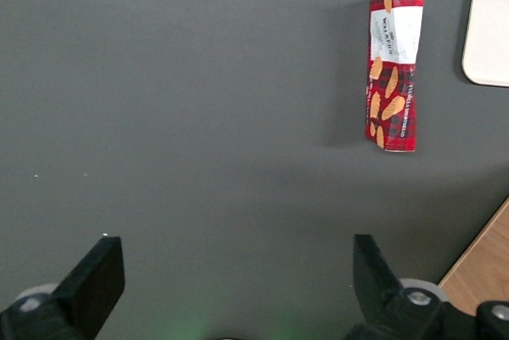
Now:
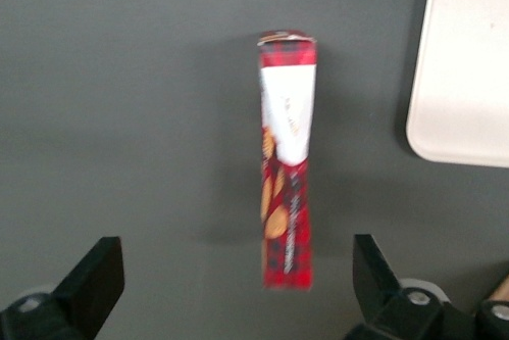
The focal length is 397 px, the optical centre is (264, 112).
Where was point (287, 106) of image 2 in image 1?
[407, 30]
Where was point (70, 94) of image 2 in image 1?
[242, 39]
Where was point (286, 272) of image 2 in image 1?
[401, 136]
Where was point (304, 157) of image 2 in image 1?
[415, 62]
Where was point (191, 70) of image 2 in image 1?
[323, 24]
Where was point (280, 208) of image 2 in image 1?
[396, 98]
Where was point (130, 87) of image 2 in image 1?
[282, 34]
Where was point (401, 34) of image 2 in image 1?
[458, 1]
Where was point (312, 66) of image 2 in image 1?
[421, 7]
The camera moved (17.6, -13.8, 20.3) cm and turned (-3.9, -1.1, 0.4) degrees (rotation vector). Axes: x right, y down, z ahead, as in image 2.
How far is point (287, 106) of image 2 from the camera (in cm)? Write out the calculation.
Match in image 1: (407, 30)
Lens distortion: small
Corrected for the turn = (407, 30) rotated by (3.9, 1.1, -0.4) degrees = (417, 0)
Disparity in x = 417 − 287 = 130 px
Pixels from centre = 417 − 264 = 153 px
Depth = (focal length × move right − pixels from centre × move ahead) / disparity = (397 × 17.6 − 153 × 20.3) / 130 = (6987.2 − 3105.9) / 130 = 3881.3 / 130 = 29.9 cm
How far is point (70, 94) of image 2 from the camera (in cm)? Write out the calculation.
Match in image 1: (242, 39)
Lens distortion: small
Corrected for the turn = (242, 39) rotated by (3.9, 1.1, -0.4) degrees = (249, 11)
Disparity in x = 249 − 70 = 179 px
Pixels from centre = 249 − 264 = -15 px
Depth = (focal length × move right − pixels from centre × move ahead) / disparity = (397 × 17.6 − (-15) × 20.3) / 179 = (6987.2 − (-304.5)) / 179 = 7291.7 / 179 = 40.7 cm
